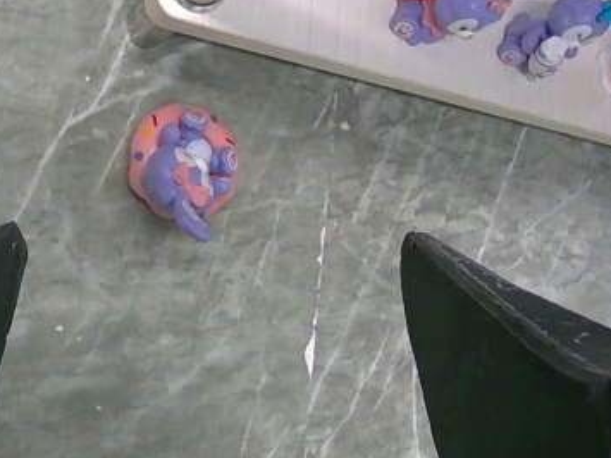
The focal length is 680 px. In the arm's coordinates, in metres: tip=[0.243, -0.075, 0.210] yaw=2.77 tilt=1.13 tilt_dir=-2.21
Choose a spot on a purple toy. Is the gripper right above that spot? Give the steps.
Purple toy: pixel (579, 16)
Spot straight below the gripper: (17, 260)
Gap right in the image ≈ 0.266 m
Gap up in the image ≈ 0.138 m
Image right, in the arm's axes = (cos(yaw), sin(yaw)) = (cos(2.77), sin(2.77)) = (-0.932, 0.363)
Image up, in the arm's axes = (-sin(yaw), cos(yaw)) = (-0.363, -0.932)
Move = gap right * image right + gap up * image up = 0.266 * (-0.932, 0.363) + 0.138 * (-0.363, -0.932) = (-0.298, -0.032) m
New position = tip + move = (0.243, -0.075) + (-0.298, -0.032) = (-0.055, -0.107) m
Distance to move = sqrt((-0.298)^2 + (-0.032)^2) = 0.300 m
Lined up (within 0.02 m)? 0.300 >= 0.02, so no
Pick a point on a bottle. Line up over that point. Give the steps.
Bottle: pixel (549, 54)
Spot straight below the gripper: (17, 260)
Gap right in the image ≈ 0.258 m
Gap up in the image ≈ 0.119 m
Image right, in the arm's axes = (cos(yaw), sin(yaw)) = (cos(2.77), sin(2.77)) = (-0.932, 0.363)
Image up, in the arm's axes = (-sin(yaw), cos(yaw)) = (-0.363, -0.932)
Move = gap right * image right + gap up * image up = 0.258 * (-0.932, 0.363) + 0.119 * (-0.363, -0.932) = (-0.284, -0.017) m
New position = tip + move = (0.243, -0.075) + (-0.284, -0.017) = (-0.041, -0.092) m
Distance to move = sqrt((-0.284)^2 + (-0.017)^2) = 0.285 m
Lined up before moving (within 0.02 m)? 0.285 >= 0.02, so no
